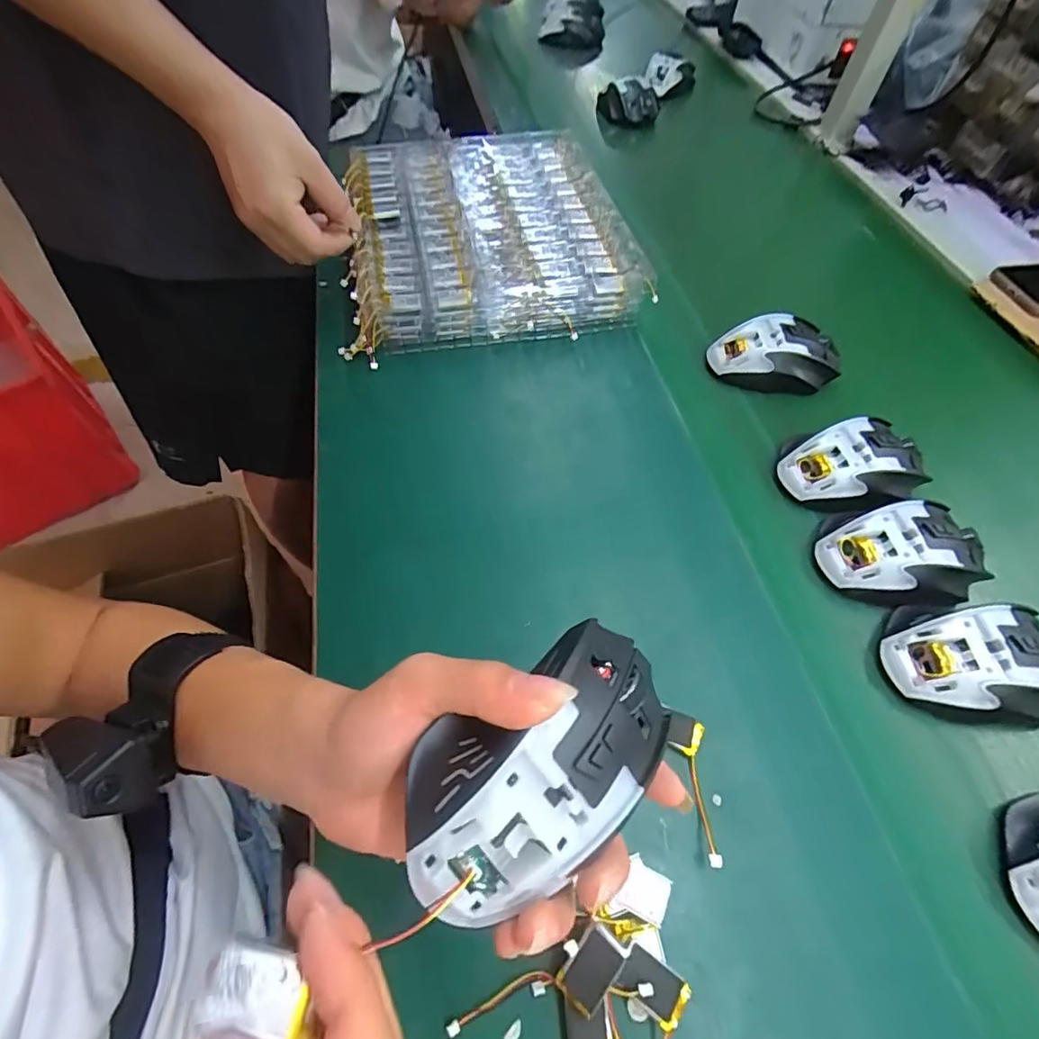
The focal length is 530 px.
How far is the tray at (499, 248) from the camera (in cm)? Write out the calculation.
Edge pixels: (347, 277), (655, 275)
Real size ≈ 31.3 cm
Size in pixels = sqrt((655 - 347)^2 + (277 - 275)^2) = 308 px
Distance = focal length * real size / size in pixels = 530 * 31.3 / 308 = 53.9 cm
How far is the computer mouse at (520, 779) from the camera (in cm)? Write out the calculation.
Edge pixels: (410, 889), (670, 712)
Real size ≈ 11.3 cm
Size in pixels = sqrt((670 - 410)^2 + (889 - 712)^2) = 315 px
Distance = focal length * real size / size in pixels = 530 * 11.3 / 315 = 19.0 cm
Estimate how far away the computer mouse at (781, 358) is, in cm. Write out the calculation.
Edge pixels: (705, 351), (840, 360)
Real size ≈ 12.1 cm
Size in pixels = sqrt((840 - 705)^2 + (360 - 351)^2) = 135 px
Distance = focal length * real size / size in pixels = 530 * 12.1 / 135 = 47.5 cm
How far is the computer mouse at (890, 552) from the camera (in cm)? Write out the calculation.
Edge pixels: (811, 555), (983, 550)
Real size ≈ 12.0 cm
Size in pixels = sqrt((983 - 811)^2 + (555 - 550)^2) = 172 px
Distance = focal length * real size / size in pixels = 530 * 12.0 / 172 = 37.0 cm
